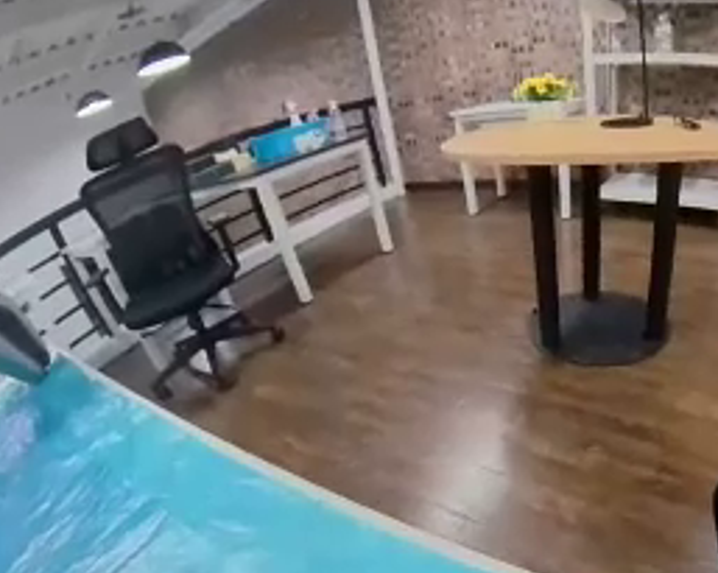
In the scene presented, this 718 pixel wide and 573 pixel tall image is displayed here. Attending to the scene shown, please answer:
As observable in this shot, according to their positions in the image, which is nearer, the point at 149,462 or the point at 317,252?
the point at 149,462

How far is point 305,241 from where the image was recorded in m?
3.766

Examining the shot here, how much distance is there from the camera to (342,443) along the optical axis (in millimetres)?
1364

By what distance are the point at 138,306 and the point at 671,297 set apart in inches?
91.45

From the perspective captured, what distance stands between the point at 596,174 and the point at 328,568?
66.89 inches

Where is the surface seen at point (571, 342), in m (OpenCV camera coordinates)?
(0.770, 0.182, 1.413)

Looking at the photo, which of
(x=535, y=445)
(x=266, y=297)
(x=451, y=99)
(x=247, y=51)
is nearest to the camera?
(x=535, y=445)

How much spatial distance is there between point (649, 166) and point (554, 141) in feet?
7.650

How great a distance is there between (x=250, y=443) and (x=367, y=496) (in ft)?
1.962

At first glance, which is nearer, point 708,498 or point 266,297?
point 708,498

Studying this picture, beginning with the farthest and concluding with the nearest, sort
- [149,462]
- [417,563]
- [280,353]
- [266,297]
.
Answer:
[266,297] → [280,353] → [149,462] → [417,563]

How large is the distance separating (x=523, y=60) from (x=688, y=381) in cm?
297.4

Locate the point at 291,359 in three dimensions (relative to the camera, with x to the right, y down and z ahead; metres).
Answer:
(-0.315, 0.325, 2.003)

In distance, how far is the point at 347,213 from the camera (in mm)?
4165

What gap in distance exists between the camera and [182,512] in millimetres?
200

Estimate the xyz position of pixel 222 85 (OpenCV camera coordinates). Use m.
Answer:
(-1.899, -2.704, 5.916)

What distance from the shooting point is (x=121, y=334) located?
9.367ft

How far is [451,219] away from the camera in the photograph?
3220mm

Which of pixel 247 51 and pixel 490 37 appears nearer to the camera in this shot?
pixel 490 37

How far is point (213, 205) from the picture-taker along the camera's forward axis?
346.1 centimetres

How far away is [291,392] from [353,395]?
0.992 feet

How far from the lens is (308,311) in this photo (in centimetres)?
242.0

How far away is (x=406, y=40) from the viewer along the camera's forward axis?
3.843 metres
